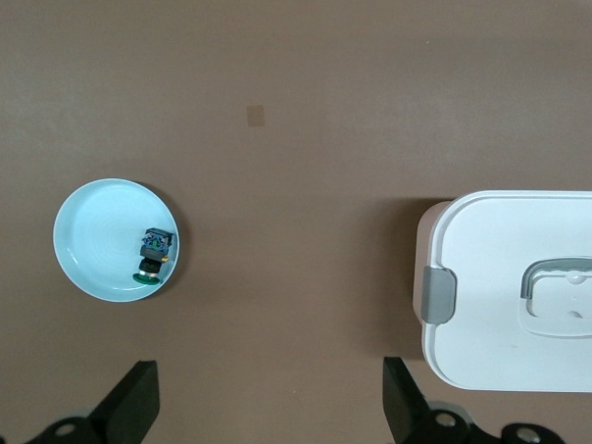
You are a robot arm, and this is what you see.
The camera sees the box at 529,295 at a depth of 43.1 centimeters.
By my estimate, the point at 222,137 is 55.5 centimeters from the camera.
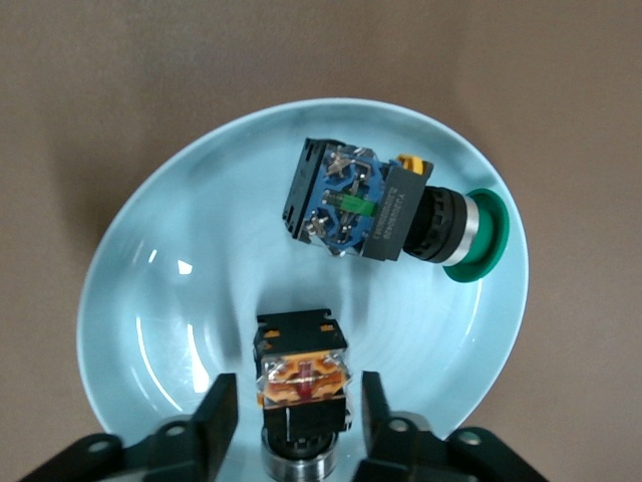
The camera sees the point at 365,83 at a depth of 14.7 centimeters.
By my estimate, the orange switch at 302,383 is 14.6 centimeters from the camera.
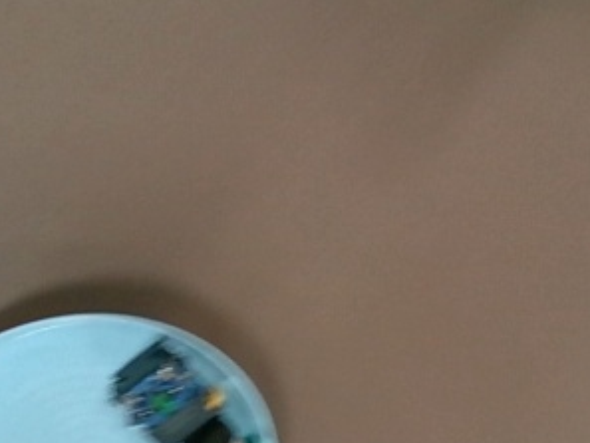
The camera sees the small blue-and-teal switch at 177,394 at a depth of 35.9 centimeters.
By my estimate, the point at 531,287 is 42.0 centimeters from the camera.
